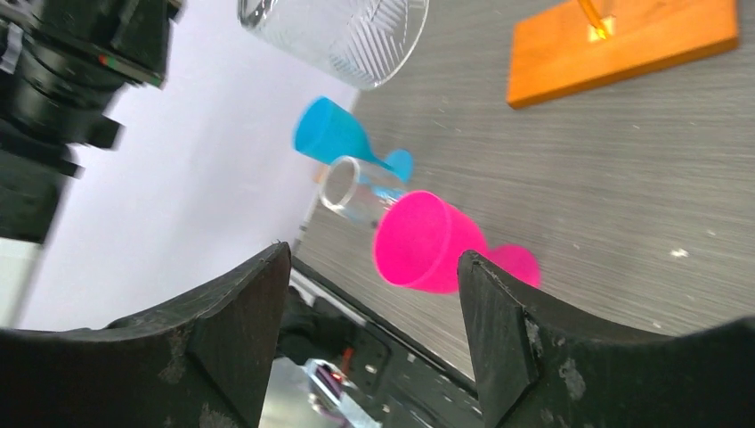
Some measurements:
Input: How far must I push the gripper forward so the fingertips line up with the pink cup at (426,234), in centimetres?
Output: About 13.7 cm.
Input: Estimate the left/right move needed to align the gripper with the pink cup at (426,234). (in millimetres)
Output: 47 mm right.
